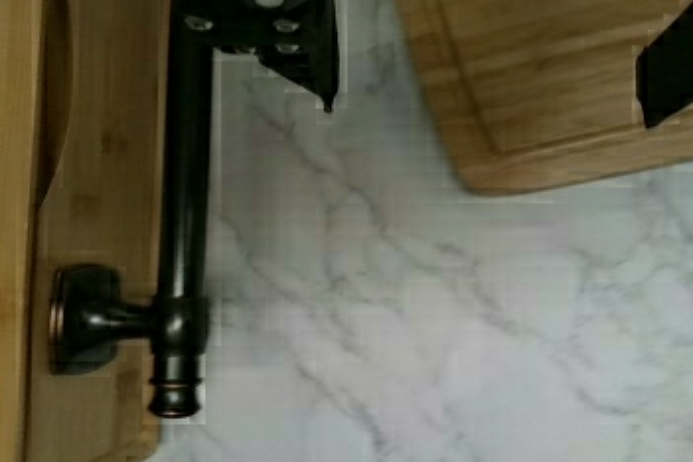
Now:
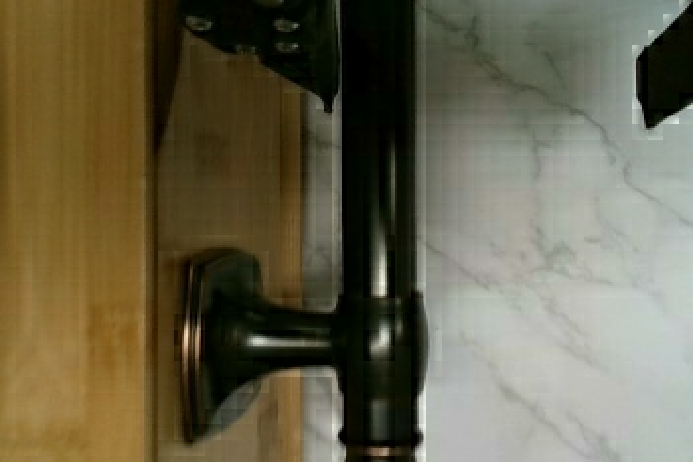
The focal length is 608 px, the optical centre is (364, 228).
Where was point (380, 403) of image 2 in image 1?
[173, 358]
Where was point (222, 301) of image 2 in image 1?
[79, 293]
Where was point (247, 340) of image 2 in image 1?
[90, 318]
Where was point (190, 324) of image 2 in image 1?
[56, 306]
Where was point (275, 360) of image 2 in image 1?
[109, 332]
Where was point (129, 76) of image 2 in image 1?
[26, 167]
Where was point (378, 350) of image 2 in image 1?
[172, 327]
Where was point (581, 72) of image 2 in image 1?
[358, 161]
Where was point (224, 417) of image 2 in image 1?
[81, 367]
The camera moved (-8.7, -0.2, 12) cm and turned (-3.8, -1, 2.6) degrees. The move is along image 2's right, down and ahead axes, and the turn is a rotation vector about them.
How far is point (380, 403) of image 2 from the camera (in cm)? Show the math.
Same point in image 1: (173, 358)
Lens distortion: small
Corrected for the turn = (173, 358) rotated by (3.8, 1, -2.6) degrees = (192, 324)
Shift in x = 192 - 380 = -188 px
Pixels from centre = 192 - 364 = -172 px
Depth = (focal length × move right - pixels from centre × move ahead) / shift = (608 × (-8.7) - (-172) × 12) / (-188) = (-5289.6 - (-2064)) / (-188) = -3225.6 / (-188) = 17.2 cm
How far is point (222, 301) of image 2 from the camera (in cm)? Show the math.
Same point in image 1: (79, 293)
Lens distortion: small
Corrected for the turn = (79, 293) rotated by (3.8, 1, -2.6) degrees = (96, 265)
Shift in x = 96 - 222 = -126 px
Pixels from centre = 96 - 364 = -268 px
Depth = (focal length × move right - pixels from centre × move ahead) / shift = (608 × (-8.7) - (-268) × 12) / (-126) = (-5289.6 - (-3216)) / (-126) = -2073.6 / (-126) = 16.5 cm
